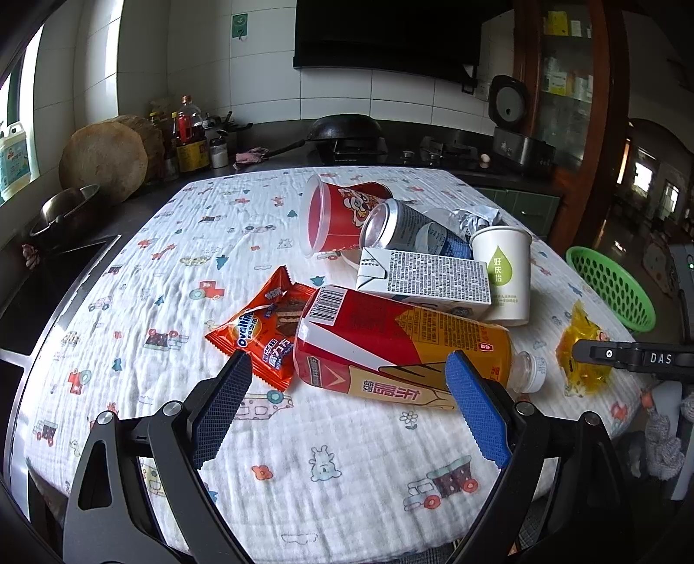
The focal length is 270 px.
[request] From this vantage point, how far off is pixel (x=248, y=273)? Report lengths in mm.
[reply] around 307 mm
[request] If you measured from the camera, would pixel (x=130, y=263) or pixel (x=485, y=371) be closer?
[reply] pixel (x=485, y=371)
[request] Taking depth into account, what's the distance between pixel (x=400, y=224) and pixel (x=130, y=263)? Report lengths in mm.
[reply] around 403 mm
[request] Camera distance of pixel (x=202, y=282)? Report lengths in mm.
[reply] around 291 mm
